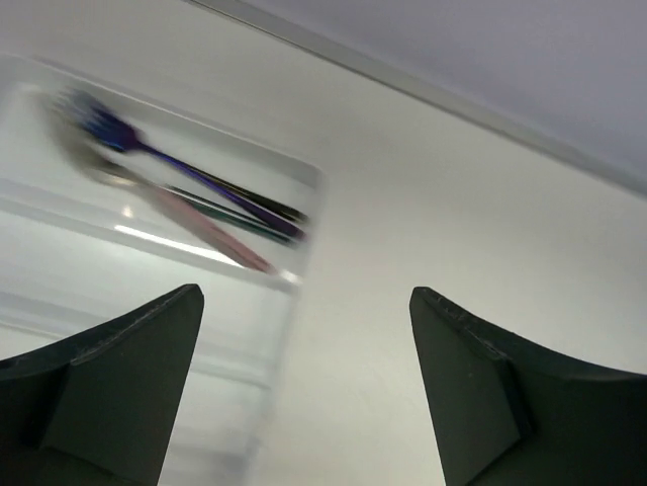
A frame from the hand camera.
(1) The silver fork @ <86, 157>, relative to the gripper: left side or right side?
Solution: Left, judging by the image.
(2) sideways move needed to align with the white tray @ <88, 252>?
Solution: Roughly 17.5 cm to the left.
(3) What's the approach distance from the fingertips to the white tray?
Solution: Estimated 10.9 cm.
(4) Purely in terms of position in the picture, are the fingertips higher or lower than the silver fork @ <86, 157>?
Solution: In the picture, the fingertips appear lower than the silver fork @ <86, 157>.
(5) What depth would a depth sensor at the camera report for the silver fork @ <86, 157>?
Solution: I'd estimate 31.0 cm.
